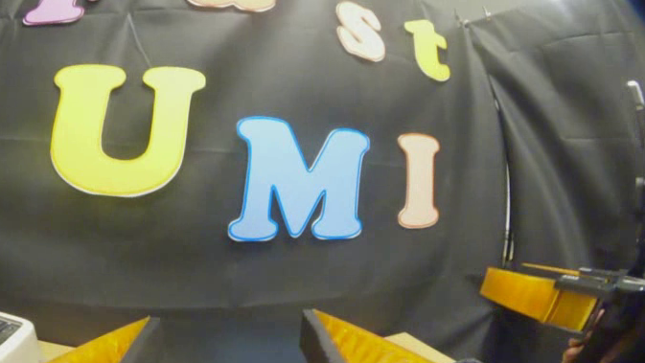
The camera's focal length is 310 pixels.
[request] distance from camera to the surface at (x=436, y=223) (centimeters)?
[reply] about 93.9 centimeters
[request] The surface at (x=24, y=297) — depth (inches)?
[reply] about 15.4 inches
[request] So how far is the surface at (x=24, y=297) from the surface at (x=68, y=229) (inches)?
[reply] about 9.5 inches
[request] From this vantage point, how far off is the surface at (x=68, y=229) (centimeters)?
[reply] about 46.7 centimeters
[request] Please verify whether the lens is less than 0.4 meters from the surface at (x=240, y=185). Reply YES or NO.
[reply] NO
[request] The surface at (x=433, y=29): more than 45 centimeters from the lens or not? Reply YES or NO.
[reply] YES
